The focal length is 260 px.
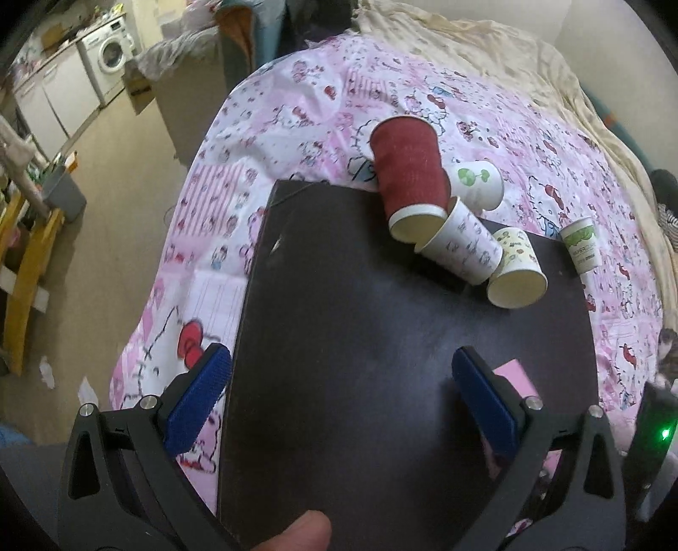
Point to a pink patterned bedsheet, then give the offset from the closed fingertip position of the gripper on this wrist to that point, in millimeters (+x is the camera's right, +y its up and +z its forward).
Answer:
(296, 118), offset (-64, 258, 201)

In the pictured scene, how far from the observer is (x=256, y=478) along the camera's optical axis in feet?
0.512

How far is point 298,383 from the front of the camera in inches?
7.83

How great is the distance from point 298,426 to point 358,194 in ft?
0.801

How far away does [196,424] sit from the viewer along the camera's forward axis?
71 millimetres

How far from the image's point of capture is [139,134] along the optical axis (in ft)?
3.387

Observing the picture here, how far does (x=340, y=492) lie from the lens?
0.530 ft

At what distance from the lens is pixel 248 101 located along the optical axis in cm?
31.6

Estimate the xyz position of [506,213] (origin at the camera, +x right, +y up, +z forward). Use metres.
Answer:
(0.254, 0.088, 0.334)

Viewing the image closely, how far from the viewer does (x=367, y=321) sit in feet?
0.754

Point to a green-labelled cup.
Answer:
(583, 248)

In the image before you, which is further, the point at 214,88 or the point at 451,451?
the point at 214,88

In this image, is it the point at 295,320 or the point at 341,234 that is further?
the point at 341,234

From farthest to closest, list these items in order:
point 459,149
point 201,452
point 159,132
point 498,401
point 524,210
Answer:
1. point 159,132
2. point 459,149
3. point 524,210
4. point 201,452
5. point 498,401

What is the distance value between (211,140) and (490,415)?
0.394 metres

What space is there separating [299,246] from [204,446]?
0.669 feet

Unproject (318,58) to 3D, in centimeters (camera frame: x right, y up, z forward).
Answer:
(-3.8, 37.4, 34.4)

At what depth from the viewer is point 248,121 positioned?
1.031 ft

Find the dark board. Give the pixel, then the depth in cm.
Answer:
(360, 339), 22.2 cm

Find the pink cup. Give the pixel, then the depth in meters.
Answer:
(514, 374), 0.171 meters

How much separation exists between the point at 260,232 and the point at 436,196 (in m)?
0.175
